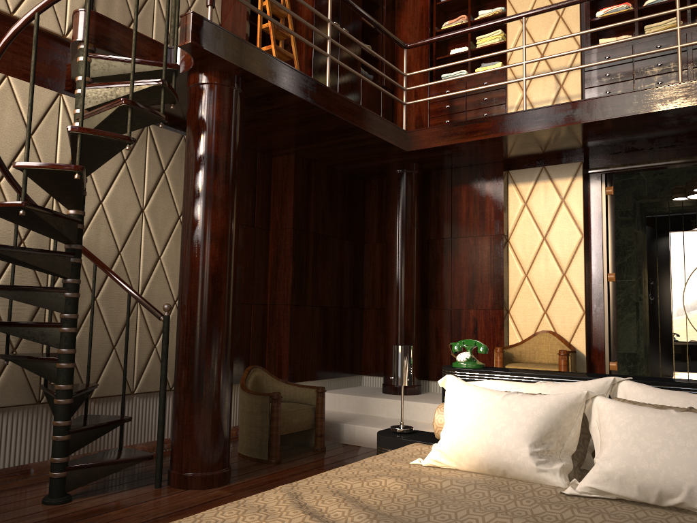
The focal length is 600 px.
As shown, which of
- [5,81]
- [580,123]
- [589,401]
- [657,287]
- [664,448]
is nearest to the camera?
[664,448]

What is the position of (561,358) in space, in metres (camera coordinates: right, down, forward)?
(1.47, 0.67, 4.17)

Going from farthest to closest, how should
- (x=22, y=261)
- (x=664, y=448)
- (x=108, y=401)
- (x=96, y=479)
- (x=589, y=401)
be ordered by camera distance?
(x=108, y=401) → (x=96, y=479) → (x=22, y=261) → (x=589, y=401) → (x=664, y=448)

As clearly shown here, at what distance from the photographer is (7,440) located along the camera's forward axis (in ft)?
10.5

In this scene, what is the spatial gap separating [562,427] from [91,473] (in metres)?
2.22

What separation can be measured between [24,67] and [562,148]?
366 cm

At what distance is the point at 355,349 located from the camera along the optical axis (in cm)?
548

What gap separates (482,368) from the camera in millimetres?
2807

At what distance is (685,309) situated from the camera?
5905 mm

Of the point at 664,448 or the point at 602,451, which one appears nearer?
the point at 664,448

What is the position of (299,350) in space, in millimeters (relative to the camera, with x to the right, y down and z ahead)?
(-389, 709, 4820)

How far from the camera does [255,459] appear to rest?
3.69m

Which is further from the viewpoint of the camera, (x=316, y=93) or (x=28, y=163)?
(x=316, y=93)

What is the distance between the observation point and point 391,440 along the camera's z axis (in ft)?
8.65

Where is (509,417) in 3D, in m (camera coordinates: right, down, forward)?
(0.51, 0.49, 1.90)

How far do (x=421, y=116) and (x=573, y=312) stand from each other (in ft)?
7.39

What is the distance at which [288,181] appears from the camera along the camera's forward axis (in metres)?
4.87

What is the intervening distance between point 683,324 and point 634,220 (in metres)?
1.11

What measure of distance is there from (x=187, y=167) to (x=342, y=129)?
1339 mm

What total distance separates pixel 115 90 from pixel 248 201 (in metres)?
1.87

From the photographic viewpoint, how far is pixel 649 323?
19.9ft

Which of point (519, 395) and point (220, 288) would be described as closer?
point (519, 395)

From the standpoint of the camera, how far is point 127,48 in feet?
10.3
